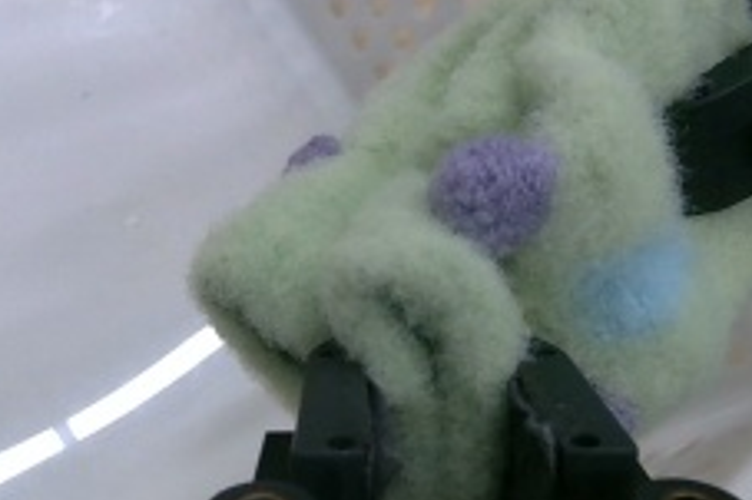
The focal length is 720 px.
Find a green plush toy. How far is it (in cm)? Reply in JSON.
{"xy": [455, 233], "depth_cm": 9.1}
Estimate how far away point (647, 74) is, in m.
0.097
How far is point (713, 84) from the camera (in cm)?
9.9
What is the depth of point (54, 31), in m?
0.231
